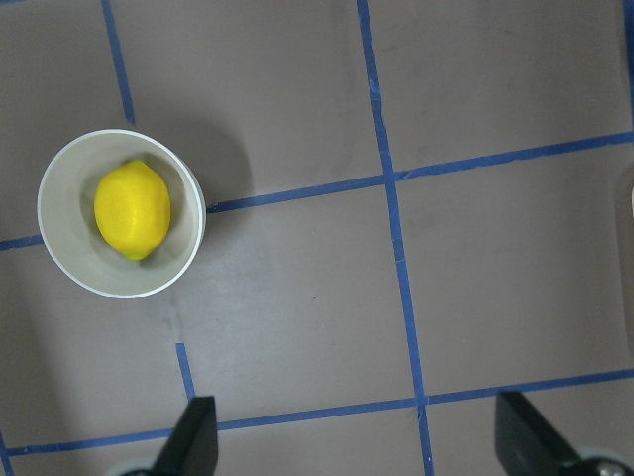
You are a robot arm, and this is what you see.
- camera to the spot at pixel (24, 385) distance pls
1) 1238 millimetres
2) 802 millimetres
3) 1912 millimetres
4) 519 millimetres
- 4
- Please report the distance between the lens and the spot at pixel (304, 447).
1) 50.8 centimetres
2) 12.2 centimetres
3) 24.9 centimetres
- 1
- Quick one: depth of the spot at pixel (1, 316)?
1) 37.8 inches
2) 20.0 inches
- 2
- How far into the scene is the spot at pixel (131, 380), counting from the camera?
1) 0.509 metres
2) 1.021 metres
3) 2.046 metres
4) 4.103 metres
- 1
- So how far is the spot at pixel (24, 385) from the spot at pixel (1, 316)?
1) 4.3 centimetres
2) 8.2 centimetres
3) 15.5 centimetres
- 2
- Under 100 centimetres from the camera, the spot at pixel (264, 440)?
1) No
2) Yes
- 2
